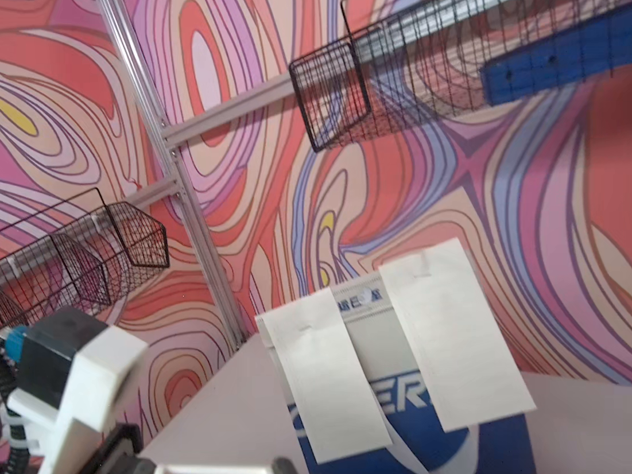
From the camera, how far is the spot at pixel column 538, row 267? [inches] The camera is 22.7 in from the spot at pixel column 538, row 267.
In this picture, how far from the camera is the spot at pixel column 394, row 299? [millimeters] The camera is 389 mm from the spot at pixel column 394, row 299.
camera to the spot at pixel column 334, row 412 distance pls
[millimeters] 371 mm or so.
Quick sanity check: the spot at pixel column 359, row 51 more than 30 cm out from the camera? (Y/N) Y
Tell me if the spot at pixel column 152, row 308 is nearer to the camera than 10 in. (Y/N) N
